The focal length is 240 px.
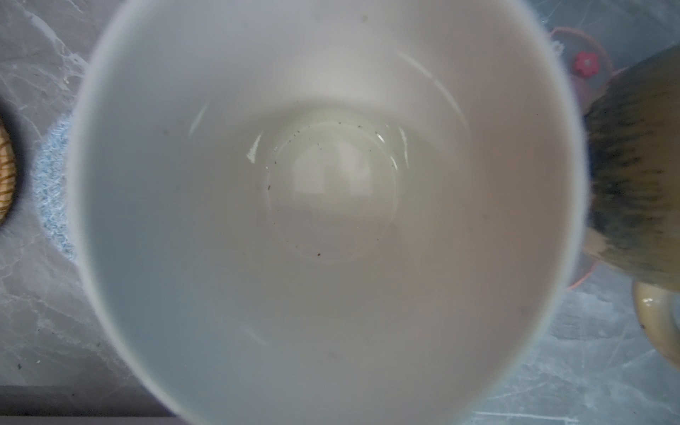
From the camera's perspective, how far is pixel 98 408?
0.15 m

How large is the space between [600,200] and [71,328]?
0.29 m

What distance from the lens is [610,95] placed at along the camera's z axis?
0.10m

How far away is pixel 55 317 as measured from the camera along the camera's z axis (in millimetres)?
152

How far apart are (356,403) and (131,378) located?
174 mm

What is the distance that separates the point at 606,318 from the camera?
15.8 centimetres

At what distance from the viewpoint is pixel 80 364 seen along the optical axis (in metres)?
0.15

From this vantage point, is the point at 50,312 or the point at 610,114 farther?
the point at 50,312

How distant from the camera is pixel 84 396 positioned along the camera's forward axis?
0.15 meters

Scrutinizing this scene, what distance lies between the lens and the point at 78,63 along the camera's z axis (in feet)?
0.48

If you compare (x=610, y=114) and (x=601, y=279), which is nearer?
(x=610, y=114)

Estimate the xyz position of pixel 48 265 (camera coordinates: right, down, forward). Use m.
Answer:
(-0.179, 0.035, 0.151)

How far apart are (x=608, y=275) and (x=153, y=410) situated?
30.8 centimetres

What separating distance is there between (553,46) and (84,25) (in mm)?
292

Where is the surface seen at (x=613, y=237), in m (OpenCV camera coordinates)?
(0.118, 0.012, 0.100)

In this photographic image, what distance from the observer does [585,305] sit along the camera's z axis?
0.515 feet

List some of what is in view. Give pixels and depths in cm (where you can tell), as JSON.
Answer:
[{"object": "woven rattan coaster", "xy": [4, 173]}, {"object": "lavender cream-lined mug", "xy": [331, 184]}, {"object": "grey-blue spiral coaster", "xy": [51, 184], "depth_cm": 14.3}, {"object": "clear flower coaster", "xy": [589, 62]}, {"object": "cup", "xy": [331, 220]}, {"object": "beige-yellow mug", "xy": [640, 165]}]
